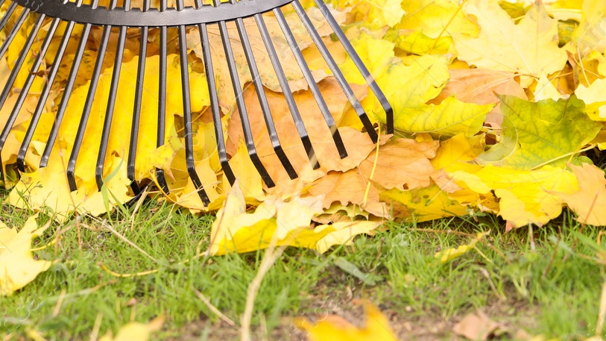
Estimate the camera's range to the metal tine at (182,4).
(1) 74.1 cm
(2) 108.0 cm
(2)
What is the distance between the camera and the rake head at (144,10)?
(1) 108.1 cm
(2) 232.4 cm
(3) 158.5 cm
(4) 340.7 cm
(1)
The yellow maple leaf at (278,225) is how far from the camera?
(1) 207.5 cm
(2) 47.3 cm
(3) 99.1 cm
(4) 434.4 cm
(3)
